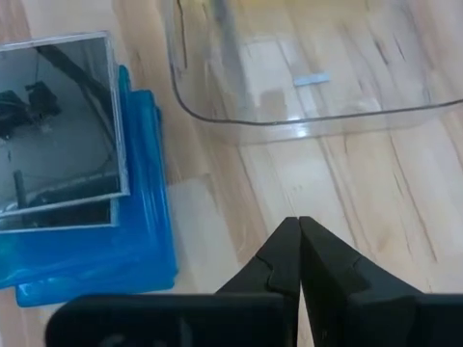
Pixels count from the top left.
<question>Along the approach direction, how far must the gripper still advance to reach the silver disc seen at (41,125)?</question>
<answer>about 156 mm</answer>
<question>What is the vertical displacement of the silver disc seen at (41,125) from the gripper axis in the gripper frame?</question>
<answer>5 mm up</answer>
<question>Would the gripper have to move left or right to meet the silver disc seen at (41,125)?</question>
<answer>left</answer>
